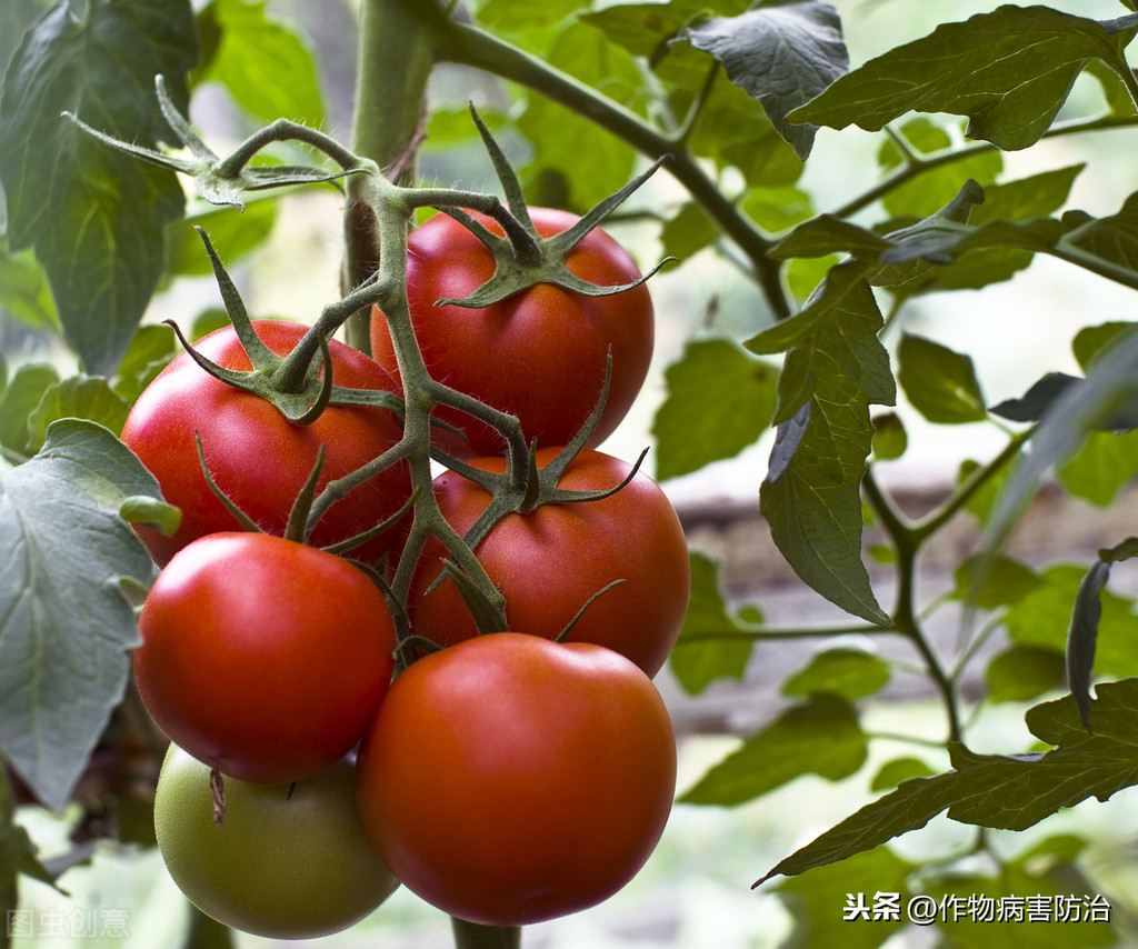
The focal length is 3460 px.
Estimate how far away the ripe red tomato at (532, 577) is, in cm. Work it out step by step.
Edge pixels: (415, 571), (690, 571)
Actual size ≈ 5.9 cm
Apparent size = 690 - 415 = 275 px
Depth = focal length × actual size / apparent size = 3460 × 5.9 / 275 = 74.2 cm
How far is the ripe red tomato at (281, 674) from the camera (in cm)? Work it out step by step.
Edge pixels: (134, 661), (394, 661)
Actual size ≈ 5.3 cm
Apparent size = 394 - 134 = 260 px
Depth = focal length × actual size / apparent size = 3460 × 5.3 / 260 = 70.5 cm
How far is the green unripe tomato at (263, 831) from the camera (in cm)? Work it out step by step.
Edge pixels: (157, 843), (371, 843)
Actual size ≈ 4.6 cm
Apparent size = 371 - 157 = 214 px
Depth = focal length × actual size / apparent size = 3460 × 4.6 / 214 = 74.4 cm
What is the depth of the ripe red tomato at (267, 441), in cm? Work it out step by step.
Edge pixels: (121, 437), (401, 437)
Actual size ≈ 5.9 cm
Apparent size = 401 - 121 = 280 px
Depth = focal length × actual size / apparent size = 3460 × 5.9 / 280 = 72.9 cm
